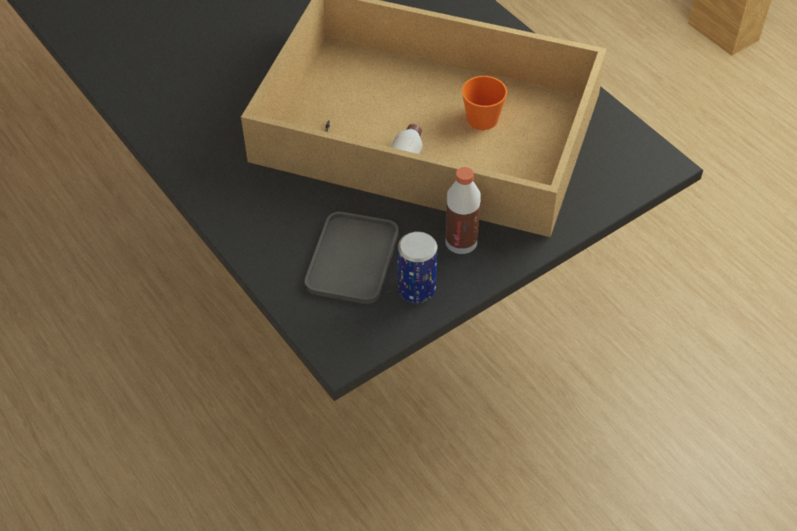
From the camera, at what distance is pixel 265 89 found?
224.5 cm

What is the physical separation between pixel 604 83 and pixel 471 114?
3.668ft

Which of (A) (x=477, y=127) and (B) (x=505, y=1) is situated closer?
(A) (x=477, y=127)

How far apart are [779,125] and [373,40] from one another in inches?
51.39

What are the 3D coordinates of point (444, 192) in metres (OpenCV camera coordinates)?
(0.084, -0.133, 2.171)

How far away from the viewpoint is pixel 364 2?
7.902 ft

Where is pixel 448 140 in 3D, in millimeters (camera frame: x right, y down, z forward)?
(98, -244, 2320)

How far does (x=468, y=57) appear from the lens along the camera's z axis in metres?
2.427

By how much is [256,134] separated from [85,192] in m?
1.008

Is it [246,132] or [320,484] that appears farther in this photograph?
[320,484]

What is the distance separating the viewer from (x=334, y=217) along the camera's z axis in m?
2.194

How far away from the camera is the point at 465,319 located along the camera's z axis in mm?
2078

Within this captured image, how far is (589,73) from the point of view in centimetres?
235.5

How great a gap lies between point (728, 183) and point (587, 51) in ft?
3.032

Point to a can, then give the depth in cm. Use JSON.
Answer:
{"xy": [417, 267], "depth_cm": 199.3}

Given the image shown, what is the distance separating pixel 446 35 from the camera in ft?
7.879

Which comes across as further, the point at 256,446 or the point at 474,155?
the point at 256,446

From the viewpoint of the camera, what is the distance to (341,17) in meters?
2.457

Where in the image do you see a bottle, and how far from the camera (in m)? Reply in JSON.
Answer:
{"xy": [462, 212], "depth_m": 2.057}
